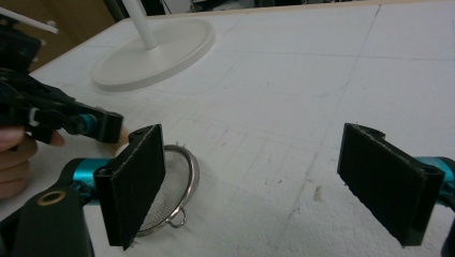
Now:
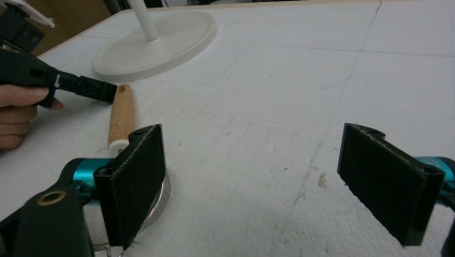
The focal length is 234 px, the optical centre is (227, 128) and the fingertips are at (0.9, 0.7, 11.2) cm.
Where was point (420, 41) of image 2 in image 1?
[420, 45]
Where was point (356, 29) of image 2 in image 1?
[355, 34]
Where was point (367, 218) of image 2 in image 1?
[364, 235]
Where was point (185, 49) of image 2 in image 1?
[182, 58]
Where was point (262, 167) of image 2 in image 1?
[256, 180]
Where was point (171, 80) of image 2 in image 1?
[168, 89]
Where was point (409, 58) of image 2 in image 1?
[409, 63]
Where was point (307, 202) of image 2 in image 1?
[302, 217]
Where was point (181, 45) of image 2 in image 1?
[179, 53]
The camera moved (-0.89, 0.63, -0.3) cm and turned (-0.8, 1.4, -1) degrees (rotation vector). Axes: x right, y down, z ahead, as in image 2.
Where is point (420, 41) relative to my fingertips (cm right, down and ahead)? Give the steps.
Match in image 1: (420, 45)
Lens distortion: small
Without the rotation = (420, 45) rotated by (0.8, -1.4, 1) degrees = (413, 46)
Disparity in x = 413 − 420 = -7 px, too small to triangulate
Estimated depth ≈ 22.8 cm
Right of the camera ≈ 19.0 cm
Down from the camera ≈ -8.6 cm
From the fingertips = (right, down, depth) − fingertips = (19.0, -8.6, 22.8) − (0.9, 0.7, 11.2) = (18.1, -9.3, 11.6) cm
Between the fingers? no
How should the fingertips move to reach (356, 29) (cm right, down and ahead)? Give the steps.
Match in image 1: (355, 34)
Lens distortion: small
Without the rotation = (355, 34) rotated by (0.8, -1.4, 1) degrees = (350, 34)
Disparity in x = 350 − 356 = -6 px, too small to triangulate
Estimated depth ≈ 27.3 cm
Right of the camera ≈ 15.3 cm
Down from the camera ≈ -11.7 cm
From the fingertips = (right, down, depth) − fingertips = (15.3, -11.7, 27.3) − (0.9, 0.7, 11.2) = (14.4, -12.4, 16.1) cm
Between the fingers? no
